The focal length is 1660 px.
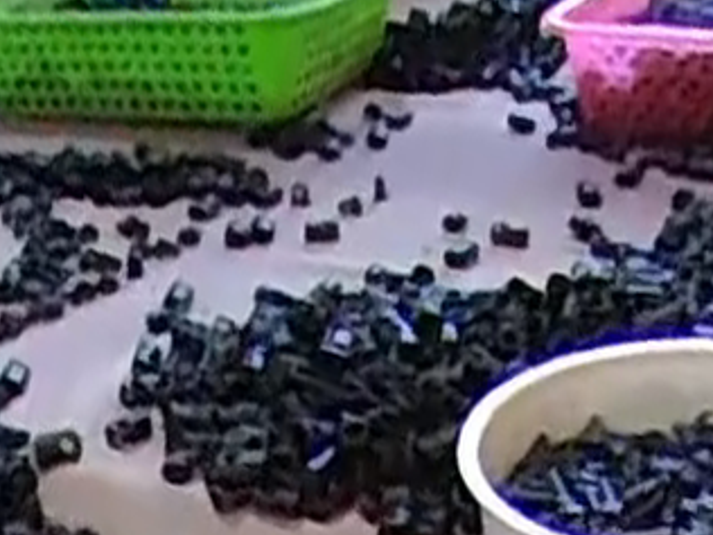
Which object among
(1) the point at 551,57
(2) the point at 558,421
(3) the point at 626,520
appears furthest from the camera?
(1) the point at 551,57

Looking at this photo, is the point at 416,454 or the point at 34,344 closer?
the point at 416,454

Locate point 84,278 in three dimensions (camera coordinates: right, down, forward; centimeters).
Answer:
(-14.4, 0.6, 87.7)

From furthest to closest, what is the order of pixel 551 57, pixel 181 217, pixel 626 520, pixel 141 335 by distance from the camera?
pixel 551 57
pixel 181 217
pixel 141 335
pixel 626 520

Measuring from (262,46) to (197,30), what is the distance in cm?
4.5

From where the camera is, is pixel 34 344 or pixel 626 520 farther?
pixel 34 344

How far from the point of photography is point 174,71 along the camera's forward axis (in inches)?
42.57

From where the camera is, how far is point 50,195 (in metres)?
0.984

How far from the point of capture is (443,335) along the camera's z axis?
69.3 centimetres

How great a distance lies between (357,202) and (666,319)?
0.962 feet

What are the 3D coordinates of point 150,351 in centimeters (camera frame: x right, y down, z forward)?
(-9.6, 3.9, 76.9)

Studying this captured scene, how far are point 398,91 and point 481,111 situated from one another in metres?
0.074

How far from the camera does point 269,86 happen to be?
1065mm

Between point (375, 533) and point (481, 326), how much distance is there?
119 millimetres

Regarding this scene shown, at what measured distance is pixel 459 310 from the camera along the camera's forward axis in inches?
28.06

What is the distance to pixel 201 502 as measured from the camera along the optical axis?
652 millimetres

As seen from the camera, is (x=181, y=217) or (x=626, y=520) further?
(x=181, y=217)

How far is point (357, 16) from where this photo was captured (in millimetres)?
1119

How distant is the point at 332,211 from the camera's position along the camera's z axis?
96.0 cm

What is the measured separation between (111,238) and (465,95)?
0.331 metres

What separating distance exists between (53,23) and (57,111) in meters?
0.062

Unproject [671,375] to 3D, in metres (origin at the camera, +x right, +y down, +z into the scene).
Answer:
(0.124, 0.043, 0.659)

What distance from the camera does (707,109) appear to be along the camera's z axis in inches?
40.98
